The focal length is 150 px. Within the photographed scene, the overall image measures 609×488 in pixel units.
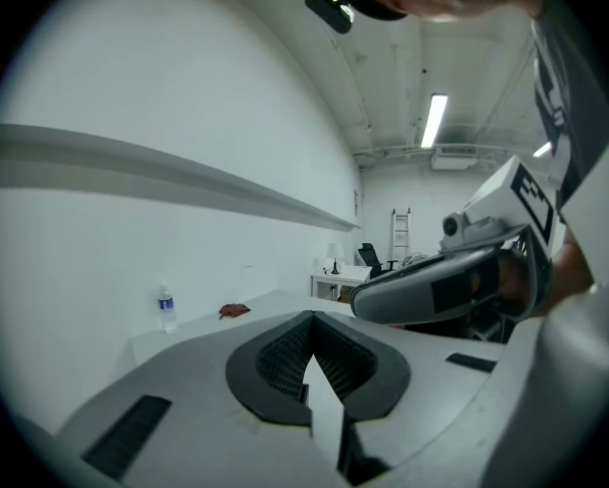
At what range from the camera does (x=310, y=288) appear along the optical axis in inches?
62.44

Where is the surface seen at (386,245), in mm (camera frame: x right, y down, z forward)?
(1904, 42, 3250)

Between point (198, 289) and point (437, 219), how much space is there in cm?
412.7

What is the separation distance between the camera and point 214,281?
26.77 inches

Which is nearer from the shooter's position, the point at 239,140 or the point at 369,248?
the point at 239,140

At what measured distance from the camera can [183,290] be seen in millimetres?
541

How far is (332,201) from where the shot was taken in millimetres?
1681

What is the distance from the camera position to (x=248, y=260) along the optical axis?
2.854 feet

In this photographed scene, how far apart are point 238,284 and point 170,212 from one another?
509 millimetres

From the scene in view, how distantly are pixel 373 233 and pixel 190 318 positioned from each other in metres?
3.61

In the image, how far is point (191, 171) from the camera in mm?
501

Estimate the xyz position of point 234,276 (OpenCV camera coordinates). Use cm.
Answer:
(-38.6, 18.1, 78.5)

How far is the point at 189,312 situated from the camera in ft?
1.84

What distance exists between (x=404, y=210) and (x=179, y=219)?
3843 millimetres

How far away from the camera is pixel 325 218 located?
6.065 ft

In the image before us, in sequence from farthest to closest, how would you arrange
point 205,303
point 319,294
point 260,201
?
point 319,294, point 260,201, point 205,303

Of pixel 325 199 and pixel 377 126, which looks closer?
pixel 325 199

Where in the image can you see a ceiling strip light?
[433, 122]
